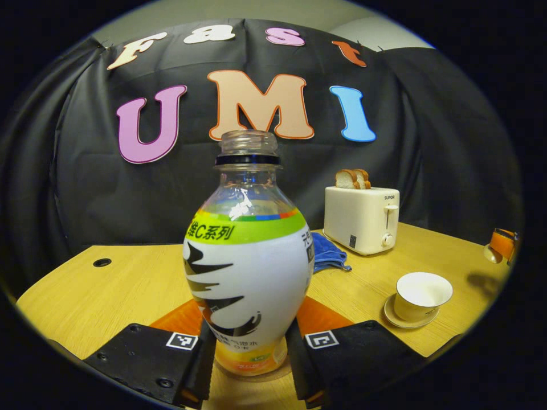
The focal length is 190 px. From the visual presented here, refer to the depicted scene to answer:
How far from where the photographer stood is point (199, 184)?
1.894 ft

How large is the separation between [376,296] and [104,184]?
85.7cm

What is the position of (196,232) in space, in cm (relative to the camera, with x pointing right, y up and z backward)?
(-3.2, -1.3, -7.2)

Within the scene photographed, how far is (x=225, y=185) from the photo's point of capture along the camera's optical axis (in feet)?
0.278

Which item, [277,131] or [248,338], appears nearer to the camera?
[248,338]

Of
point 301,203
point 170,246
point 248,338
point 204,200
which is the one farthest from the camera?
point 301,203

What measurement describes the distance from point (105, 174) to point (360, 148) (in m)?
1.060

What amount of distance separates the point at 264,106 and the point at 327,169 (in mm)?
377

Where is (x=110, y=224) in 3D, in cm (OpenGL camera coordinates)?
(-59.8, -8.1, -47.3)

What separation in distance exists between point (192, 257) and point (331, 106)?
2.835 ft

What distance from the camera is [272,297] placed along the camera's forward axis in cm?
6.9

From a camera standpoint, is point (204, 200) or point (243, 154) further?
point (204, 200)

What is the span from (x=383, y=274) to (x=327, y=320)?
1.023 ft

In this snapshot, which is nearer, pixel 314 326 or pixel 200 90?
pixel 314 326

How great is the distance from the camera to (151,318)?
16.5 cm

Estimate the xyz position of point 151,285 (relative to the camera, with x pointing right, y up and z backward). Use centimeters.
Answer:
(-22.6, -17.6, -25.8)

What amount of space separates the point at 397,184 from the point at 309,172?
1.671ft

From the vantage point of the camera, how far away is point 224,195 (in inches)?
3.16

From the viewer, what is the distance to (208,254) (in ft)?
0.217

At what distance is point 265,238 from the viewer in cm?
7.0

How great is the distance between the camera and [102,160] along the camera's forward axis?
1.420ft

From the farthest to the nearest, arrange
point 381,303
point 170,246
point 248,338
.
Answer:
1. point 170,246
2. point 381,303
3. point 248,338

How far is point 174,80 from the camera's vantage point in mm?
479
